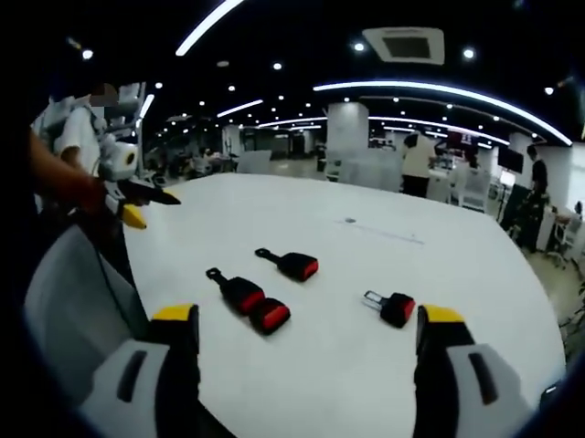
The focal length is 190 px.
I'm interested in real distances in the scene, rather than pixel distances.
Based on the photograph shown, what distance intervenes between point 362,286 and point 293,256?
0.479ft

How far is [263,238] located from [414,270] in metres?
0.387

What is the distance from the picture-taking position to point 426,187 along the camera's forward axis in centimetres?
239.4

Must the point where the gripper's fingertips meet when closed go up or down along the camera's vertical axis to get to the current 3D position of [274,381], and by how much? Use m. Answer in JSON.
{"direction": "down", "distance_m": 0.125}

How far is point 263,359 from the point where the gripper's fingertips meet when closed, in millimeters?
142

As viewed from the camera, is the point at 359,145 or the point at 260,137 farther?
the point at 260,137

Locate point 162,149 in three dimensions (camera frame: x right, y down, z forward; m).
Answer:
(-4.208, -2.260, 4.442)

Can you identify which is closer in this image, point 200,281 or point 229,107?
point 200,281

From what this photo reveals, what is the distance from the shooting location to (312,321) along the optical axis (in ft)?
0.855

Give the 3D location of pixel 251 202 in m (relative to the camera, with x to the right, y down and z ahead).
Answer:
(-0.219, -0.095, 0.852)

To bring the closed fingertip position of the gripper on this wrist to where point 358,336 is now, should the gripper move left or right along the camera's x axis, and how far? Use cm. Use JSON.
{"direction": "right", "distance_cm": 7.8}

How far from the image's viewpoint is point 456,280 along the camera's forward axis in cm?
30.4

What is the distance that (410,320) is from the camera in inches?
9.43

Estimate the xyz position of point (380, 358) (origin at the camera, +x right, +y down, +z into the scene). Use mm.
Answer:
(104, 176, 188)

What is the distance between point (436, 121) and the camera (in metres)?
4.506

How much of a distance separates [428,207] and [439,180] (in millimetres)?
2268

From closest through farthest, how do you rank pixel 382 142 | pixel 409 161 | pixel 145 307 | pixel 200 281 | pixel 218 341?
pixel 218 341
pixel 145 307
pixel 200 281
pixel 409 161
pixel 382 142

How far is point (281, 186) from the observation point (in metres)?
1.159

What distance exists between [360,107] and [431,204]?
5.383 metres

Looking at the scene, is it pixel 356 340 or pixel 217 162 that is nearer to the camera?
pixel 356 340

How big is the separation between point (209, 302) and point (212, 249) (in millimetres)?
193

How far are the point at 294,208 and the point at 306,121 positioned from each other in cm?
587.0

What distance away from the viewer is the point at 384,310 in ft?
0.815

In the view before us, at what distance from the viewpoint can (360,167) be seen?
4.680 feet

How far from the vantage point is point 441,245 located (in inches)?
17.84

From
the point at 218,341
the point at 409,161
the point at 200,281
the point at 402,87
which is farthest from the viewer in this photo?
the point at 402,87

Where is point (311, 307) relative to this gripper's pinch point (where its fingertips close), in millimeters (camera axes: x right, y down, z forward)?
(14, 74, 164)
